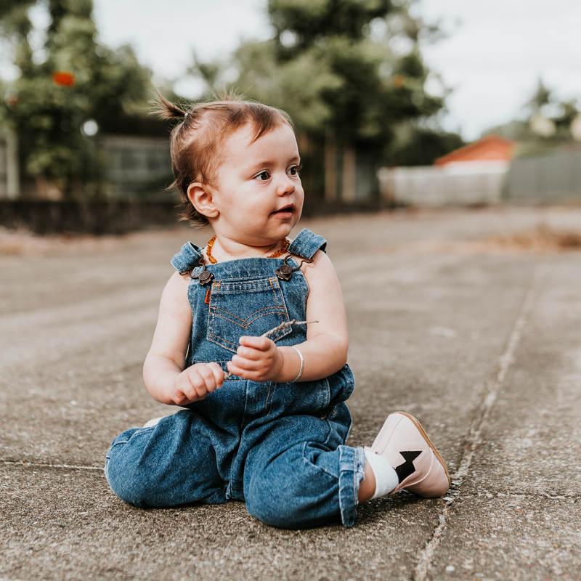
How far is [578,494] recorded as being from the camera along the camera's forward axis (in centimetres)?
135

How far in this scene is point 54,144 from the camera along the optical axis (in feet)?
32.1

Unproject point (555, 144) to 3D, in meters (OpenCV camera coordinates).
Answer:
(17.00, -9.37, 43.56)

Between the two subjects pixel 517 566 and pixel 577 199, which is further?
pixel 577 199

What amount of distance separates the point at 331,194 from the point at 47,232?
1053 centimetres

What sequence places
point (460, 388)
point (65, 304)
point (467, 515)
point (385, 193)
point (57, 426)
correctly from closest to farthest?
1. point (467, 515)
2. point (57, 426)
3. point (460, 388)
4. point (65, 304)
5. point (385, 193)

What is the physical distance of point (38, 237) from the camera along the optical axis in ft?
24.9

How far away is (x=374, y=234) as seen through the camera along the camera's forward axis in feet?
33.2

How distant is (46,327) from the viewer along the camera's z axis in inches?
124

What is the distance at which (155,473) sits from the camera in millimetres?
1347

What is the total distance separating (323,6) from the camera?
50.3ft

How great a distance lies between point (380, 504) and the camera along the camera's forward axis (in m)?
1.34

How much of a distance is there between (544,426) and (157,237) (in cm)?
786

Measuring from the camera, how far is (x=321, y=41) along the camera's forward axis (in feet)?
52.3

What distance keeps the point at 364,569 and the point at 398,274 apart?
14.3 feet

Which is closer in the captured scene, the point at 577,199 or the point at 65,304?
the point at 65,304

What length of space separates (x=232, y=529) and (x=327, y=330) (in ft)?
1.45

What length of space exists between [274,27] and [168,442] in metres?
16.1

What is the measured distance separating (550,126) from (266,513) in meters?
50.1

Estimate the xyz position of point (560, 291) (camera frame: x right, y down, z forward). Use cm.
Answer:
(174, 1, 440)

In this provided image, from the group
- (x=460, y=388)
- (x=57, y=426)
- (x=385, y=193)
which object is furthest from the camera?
(x=385, y=193)

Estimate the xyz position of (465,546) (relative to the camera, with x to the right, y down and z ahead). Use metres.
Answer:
(0.30, 0.43, 1.14)

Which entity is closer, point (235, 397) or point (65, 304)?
point (235, 397)
